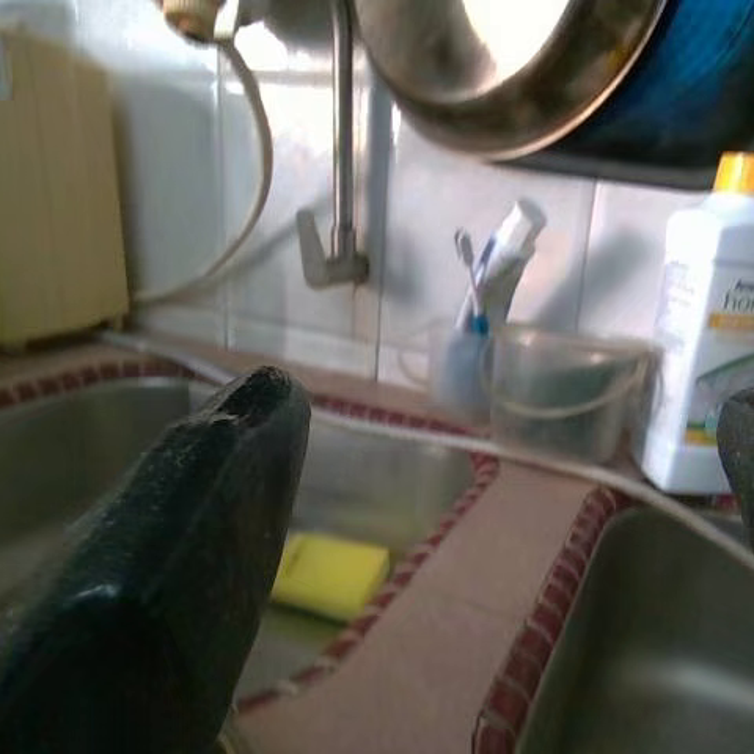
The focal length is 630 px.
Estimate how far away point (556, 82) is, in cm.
43.0
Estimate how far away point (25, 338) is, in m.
0.592
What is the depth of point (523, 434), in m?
0.454
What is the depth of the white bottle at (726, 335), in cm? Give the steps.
Real size ≈ 22.7 cm
Edges: (707, 493), (748, 155)
Size in the image = √((748 - 707)² + (493 - 155)²) = 340 px
Depth = focal length · real size / size in the image = 630 · 22.7 / 340 = 42.1 cm
